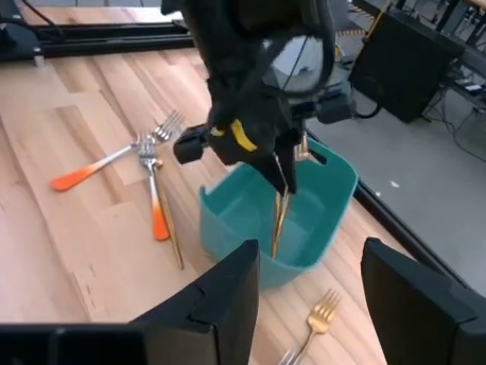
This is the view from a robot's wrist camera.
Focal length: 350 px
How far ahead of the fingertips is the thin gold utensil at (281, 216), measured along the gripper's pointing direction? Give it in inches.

The thin gold utensil at (281, 216) is 11.5 in ahead.

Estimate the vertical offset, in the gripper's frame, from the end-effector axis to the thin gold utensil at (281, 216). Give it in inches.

The gripper's vertical error to the thin gold utensil at (281, 216), expressed in its own frame, is 4.8 in down.

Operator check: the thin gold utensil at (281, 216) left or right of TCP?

Confirmed: left.

